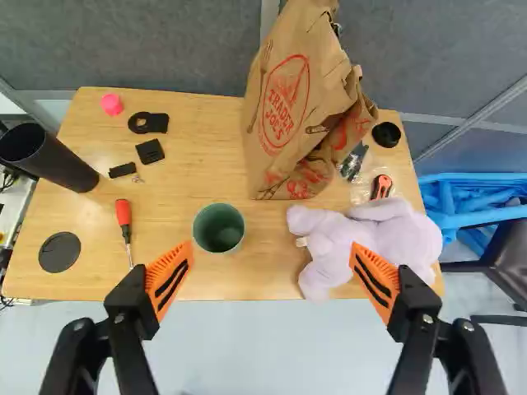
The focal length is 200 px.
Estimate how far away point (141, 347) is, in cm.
9.1
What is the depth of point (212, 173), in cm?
55.0
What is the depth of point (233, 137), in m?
0.595
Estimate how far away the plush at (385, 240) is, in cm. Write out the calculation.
Physical span ≈ 23.6 cm
Edge pixels: (310, 252), (441, 233)
Span in pixels = sqrt((441 - 310)^2 + (252 - 233)^2) = 132 px
Distance = focal length * physical span / span in pixels = 200 * 23.6 / 132 = 35.8 cm
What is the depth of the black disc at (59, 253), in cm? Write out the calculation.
Physical span ≈ 9.3 cm
Edge pixels: (59, 232), (59, 271)
Span in pixels = 271 - 232 = 39 px
Distance = focal length * physical span / span in pixels = 200 * 9.3 / 39 = 47.7 cm
